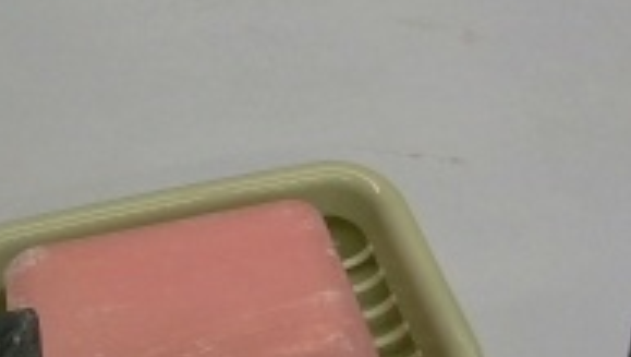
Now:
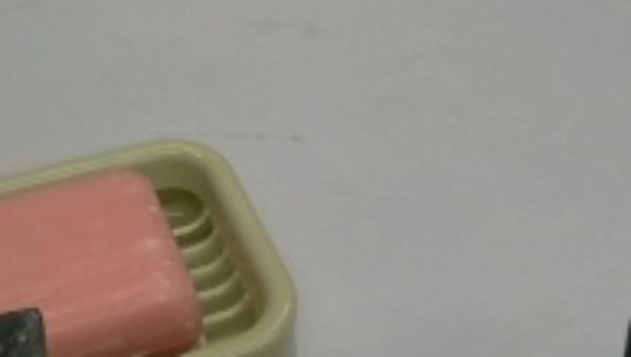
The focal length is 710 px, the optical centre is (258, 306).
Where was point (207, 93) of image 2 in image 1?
[356, 100]
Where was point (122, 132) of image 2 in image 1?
[263, 139]
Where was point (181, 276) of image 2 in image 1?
[364, 339]
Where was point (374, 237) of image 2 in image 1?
[546, 284]
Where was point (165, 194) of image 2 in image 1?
[321, 222]
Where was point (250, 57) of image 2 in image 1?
[402, 61]
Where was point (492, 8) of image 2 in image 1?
out of view
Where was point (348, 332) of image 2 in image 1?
out of view
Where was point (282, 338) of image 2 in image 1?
out of view
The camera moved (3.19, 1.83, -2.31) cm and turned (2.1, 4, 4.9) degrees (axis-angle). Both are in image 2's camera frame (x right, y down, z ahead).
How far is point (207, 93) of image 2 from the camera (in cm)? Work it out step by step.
Match in image 1: (356, 100)
Lens distortion: small
Without the rotation = (356, 100) rotated by (-2.1, -4, -4.9) degrees = (289, 124)
Disparity in x = 289 - 207 = 82 px
Pixels from centre = 289 - 258 = 31 px
Depth = (focal length × move right - pixels from centre × move ahead) / disparity = (710 × 3.19 - 31 × (-2.31)) / 82 = (2264.9 - (-71.61)) / 82 = 2336.51 / 82 = 28.5 cm
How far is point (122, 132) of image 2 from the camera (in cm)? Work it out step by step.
Match in image 1: (263, 139)
Lens distortion: small
Without the rotation = (263, 139) rotated by (-2.1, -4, -4.9) degrees = (200, 168)
Disparity in x = 200 - 122 = 78 px
Pixels from centre = 200 - 258 = -58 px
Depth = (focal length × move right - pixels from centre × move ahead) / disparity = (710 × 3.19 - (-58) × (-2.31)) / 78 = (2264.9 - 133.98) / 78 = 2130.92 / 78 = 27.3 cm
